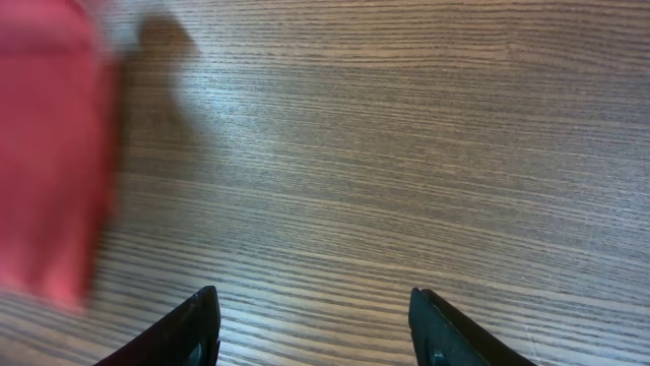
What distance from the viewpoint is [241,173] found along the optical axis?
0.728ft

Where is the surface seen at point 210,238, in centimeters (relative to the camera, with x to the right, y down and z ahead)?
(-7.8, 3.9, 23.0)

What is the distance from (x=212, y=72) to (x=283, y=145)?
0.235 ft

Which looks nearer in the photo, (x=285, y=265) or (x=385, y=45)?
(x=385, y=45)

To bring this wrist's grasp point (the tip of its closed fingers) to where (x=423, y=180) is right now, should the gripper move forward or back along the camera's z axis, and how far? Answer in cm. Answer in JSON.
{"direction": "forward", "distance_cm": 9.9}

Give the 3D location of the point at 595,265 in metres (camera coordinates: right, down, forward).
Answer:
(0.146, 0.045, 0.174)

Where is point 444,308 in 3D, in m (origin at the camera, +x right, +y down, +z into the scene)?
(0.029, 0.030, 0.077)

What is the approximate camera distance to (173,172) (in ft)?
0.771

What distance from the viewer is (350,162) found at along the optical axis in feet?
0.667

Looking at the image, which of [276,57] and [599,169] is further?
[276,57]

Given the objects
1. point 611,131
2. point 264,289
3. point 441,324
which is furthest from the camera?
point 264,289

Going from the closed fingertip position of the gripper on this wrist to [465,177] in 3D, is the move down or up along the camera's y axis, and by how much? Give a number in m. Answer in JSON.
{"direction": "up", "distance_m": 0.037}

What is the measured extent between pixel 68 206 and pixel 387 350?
0.264m

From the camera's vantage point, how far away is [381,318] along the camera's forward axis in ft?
0.670

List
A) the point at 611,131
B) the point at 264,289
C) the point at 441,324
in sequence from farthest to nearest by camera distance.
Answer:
the point at 264,289, the point at 611,131, the point at 441,324

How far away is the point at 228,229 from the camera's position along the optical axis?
227 millimetres

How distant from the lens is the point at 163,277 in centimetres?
24.2

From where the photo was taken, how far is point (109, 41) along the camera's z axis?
0.797 ft

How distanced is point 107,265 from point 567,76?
33.1 cm

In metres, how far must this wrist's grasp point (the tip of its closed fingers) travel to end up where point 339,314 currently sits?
0.127

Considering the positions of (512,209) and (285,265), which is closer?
(512,209)

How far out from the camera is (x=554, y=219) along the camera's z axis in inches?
7.01

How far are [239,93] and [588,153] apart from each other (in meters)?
0.206

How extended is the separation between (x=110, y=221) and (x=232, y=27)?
17.1 cm

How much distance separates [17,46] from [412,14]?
0.307 m

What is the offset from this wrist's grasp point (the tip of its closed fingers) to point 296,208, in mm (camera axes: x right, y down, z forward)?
(-17, -17, 119)

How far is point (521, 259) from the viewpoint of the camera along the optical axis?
7.21 inches
